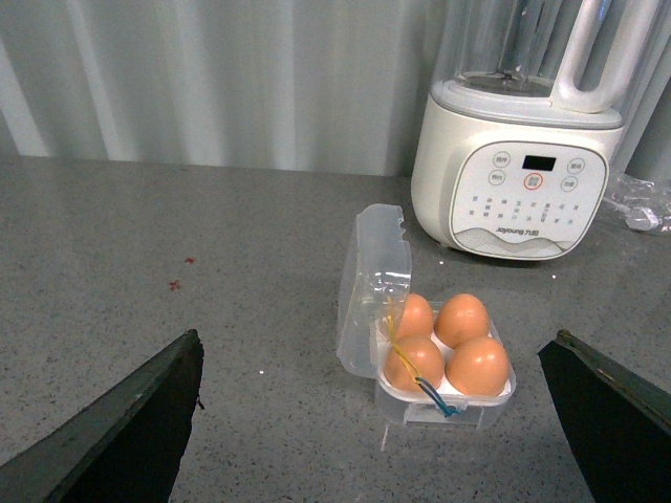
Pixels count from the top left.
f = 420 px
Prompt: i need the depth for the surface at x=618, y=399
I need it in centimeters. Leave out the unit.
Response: 7.7

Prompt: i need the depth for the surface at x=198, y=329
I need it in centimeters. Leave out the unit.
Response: 37.4

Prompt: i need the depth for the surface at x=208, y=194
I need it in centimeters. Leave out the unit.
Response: 63.3

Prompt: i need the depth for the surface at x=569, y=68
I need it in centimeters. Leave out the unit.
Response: 42.7

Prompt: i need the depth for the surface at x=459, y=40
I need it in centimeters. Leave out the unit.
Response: 48.4

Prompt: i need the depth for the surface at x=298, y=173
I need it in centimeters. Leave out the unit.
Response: 72.7

